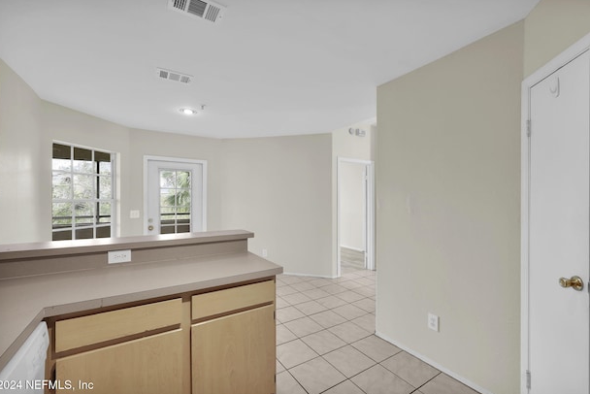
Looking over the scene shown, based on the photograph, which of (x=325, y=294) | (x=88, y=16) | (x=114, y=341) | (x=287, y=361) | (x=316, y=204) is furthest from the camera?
(x=316, y=204)

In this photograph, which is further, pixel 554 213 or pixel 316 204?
pixel 316 204

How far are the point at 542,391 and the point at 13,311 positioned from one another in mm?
2506

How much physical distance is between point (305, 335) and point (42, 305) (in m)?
2.03

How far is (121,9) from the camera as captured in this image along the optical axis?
146cm

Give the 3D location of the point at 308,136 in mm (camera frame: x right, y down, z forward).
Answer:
(217, -992, 4418)

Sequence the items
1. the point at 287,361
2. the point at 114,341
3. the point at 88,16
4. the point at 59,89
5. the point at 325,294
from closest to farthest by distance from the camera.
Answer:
the point at 114,341 → the point at 88,16 → the point at 287,361 → the point at 59,89 → the point at 325,294

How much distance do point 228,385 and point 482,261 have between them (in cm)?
172

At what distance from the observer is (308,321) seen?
2843 mm

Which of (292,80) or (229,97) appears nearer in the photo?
(292,80)

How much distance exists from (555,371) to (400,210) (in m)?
1.31

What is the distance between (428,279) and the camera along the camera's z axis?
2.09m

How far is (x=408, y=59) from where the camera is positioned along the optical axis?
2032mm

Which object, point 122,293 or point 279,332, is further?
point 279,332

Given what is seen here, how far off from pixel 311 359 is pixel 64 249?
6.14 ft

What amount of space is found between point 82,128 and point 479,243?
13.9 feet

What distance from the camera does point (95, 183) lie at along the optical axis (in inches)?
141

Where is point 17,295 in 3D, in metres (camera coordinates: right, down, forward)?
(-1.24, 0.44, 1.22)

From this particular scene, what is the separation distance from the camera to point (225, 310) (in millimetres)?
1486

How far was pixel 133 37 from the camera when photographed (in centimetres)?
172

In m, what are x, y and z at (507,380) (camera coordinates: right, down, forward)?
(1.30, 1.12, 1.64)

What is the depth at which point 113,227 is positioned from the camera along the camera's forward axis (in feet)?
12.7

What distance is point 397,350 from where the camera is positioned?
7.54 feet
